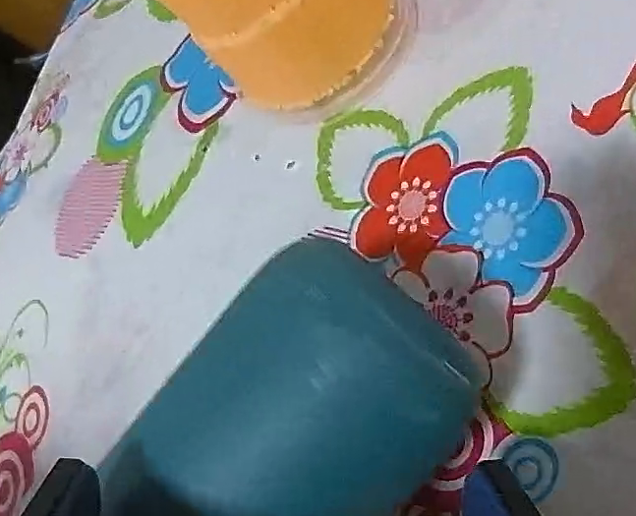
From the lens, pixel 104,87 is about 0.328 m away.
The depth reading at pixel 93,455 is 0.217 m.
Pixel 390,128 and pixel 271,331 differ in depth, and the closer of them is pixel 271,331.
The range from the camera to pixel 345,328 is 0.114 m.
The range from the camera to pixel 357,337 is 0.113 m.
